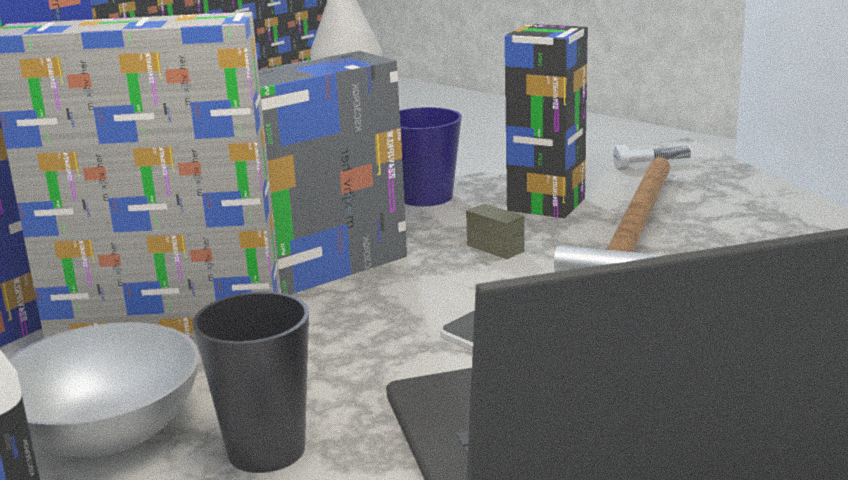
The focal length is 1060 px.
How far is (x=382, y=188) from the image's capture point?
3.426 feet

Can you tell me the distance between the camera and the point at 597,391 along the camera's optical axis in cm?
57.9

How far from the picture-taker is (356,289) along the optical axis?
1.021 m

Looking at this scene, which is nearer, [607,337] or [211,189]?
[607,337]

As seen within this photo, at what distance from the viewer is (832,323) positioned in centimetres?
59.9

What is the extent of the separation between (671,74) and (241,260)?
3.629m

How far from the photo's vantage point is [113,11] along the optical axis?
14.961 feet

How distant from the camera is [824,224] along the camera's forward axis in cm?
112.2

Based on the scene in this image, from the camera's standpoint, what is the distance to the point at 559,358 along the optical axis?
55.8cm

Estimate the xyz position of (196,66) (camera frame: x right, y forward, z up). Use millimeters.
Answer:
(-175, 818, 134)

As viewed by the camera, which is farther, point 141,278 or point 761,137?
point 761,137

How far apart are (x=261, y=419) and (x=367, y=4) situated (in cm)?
481.2

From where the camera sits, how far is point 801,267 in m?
0.568

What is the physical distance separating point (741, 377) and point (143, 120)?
1.614ft

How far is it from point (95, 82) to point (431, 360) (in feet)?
1.141

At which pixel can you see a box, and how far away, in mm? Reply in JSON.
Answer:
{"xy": [334, 166], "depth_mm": 1003}

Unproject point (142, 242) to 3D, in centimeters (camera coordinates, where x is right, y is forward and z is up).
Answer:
(-23.1, 87.0, -0.2)

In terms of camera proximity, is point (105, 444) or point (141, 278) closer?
point (105, 444)
